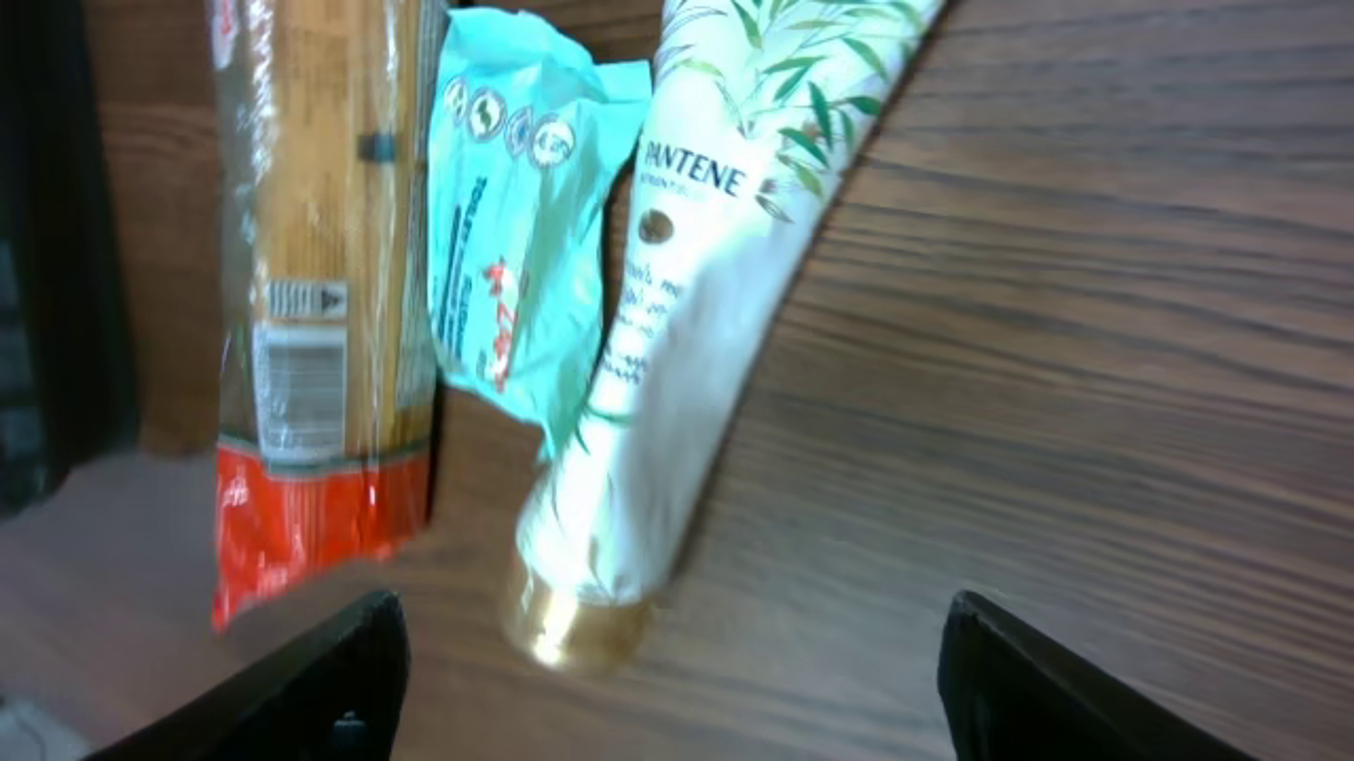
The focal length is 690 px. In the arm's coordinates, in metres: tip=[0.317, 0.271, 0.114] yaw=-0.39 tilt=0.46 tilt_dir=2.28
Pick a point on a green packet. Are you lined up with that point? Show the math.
Green packet: pixel (538, 113)
Spot straight below the gripper: (834, 415)
Gap right in the image ≈ -0.075 m
Gap up in the image ≈ 0.083 m
Image right, in the arm's axes = (cos(yaw), sin(yaw)) = (cos(-0.39), sin(-0.39)) = (0.925, -0.380)
Image up, in the arm's axes = (-sin(yaw), cos(yaw)) = (0.380, 0.925)
Move = gap right · image right + gap up · image up = -0.075 · (0.925, -0.380) + 0.083 · (0.380, 0.925) = (-0.038, 0.105) m
Target = tip + move = (0.317, 0.271) + (-0.038, 0.105) = (0.279, 0.376) m
Distance to move = √((-0.038)² + 0.105²) = 0.112 m
Lined up (within 0.02 m)? 0.112 ≥ 0.02, so no
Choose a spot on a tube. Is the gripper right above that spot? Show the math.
Tube: pixel (777, 70)
Spot straight below the gripper: (834, 415)
Gap right in the image ≈ -0.011 m
Gap up in the image ≈ 0.088 m
Image right, in the arm's axes = (cos(yaw), sin(yaw)) = (cos(-0.39), sin(-0.39)) = (0.925, -0.380)
Image up, in the arm's axes = (-sin(yaw), cos(yaw)) = (0.380, 0.925)
Move = gap right · image right + gap up · image up = -0.011 · (0.925, -0.380) + 0.088 · (0.380, 0.925) = (0.023, 0.086) m
Target = tip + move = (0.317, 0.271) + (0.023, 0.086) = (0.340, 0.357) m
Distance to move = √(0.023² + 0.086²) = 0.089 m
Lined up (within 0.02 m)? 0.089 ≥ 0.02, so no
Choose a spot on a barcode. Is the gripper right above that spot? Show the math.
Barcode: pixel (299, 351)
Spot straight below the gripper: (834, 415)
Gap right in the image ≈ -0.154 m
Gap up in the image ≈ 0.015 m
Image right, in the arm's axes = (cos(yaw), sin(yaw)) = (cos(-0.39), sin(-0.39)) = (0.925, -0.380)
Image up, in the arm's axes = (-sin(yaw), cos(yaw)) = (0.380, 0.925)
Move = gap right · image right + gap up · image up = -0.154 · (0.925, -0.380) + 0.015 · (0.380, 0.925) = (-0.137, 0.072) m
Target = tip + move = (0.317, 0.271) + (-0.137, 0.072) = (0.180, 0.343) m
Distance to move = √((-0.137)² + 0.072²) = 0.155 m
Lined up (within 0.02 m)? 0.155 ≥ 0.02, so no
